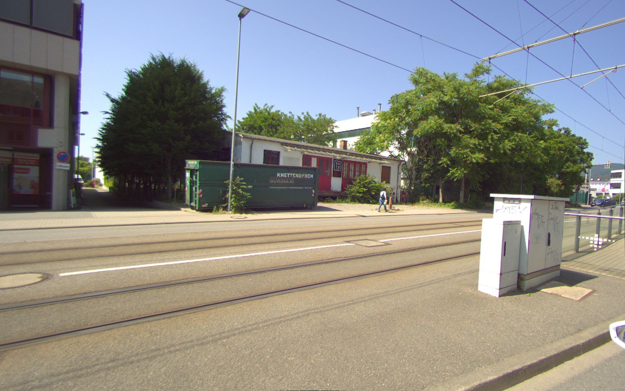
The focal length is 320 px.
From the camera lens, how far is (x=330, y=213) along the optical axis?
54.8 ft

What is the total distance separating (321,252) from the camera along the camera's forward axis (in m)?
6.53

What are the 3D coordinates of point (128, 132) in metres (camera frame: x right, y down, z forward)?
(-13.20, -4.42, 22.65)

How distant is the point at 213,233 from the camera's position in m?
8.29

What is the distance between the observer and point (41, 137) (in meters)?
16.8

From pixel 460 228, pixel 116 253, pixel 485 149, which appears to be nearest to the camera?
pixel 116 253

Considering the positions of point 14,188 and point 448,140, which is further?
point 448,140

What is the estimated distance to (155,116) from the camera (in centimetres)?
1931

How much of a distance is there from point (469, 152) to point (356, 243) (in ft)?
65.9

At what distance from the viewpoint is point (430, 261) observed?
20.9ft

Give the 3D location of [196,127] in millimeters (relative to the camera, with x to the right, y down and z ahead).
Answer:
(-7394, -4185, 19998)

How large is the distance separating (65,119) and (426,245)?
62.7 ft

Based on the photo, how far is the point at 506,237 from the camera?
4518 millimetres

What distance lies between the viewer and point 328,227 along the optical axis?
10461 mm

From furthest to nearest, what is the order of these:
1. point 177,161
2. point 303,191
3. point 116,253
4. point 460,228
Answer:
1. point 177,161
2. point 303,191
3. point 460,228
4. point 116,253

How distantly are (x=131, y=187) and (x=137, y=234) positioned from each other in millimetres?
37266

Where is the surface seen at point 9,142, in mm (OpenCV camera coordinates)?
(-15508, -2698, 16284)

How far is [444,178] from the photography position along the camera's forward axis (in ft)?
104

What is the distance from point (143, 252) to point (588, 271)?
28.2 feet

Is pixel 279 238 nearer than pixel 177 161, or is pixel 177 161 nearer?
pixel 279 238

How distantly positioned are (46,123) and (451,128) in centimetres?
2593

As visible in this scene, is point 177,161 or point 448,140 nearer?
point 177,161

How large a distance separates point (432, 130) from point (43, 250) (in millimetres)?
30412
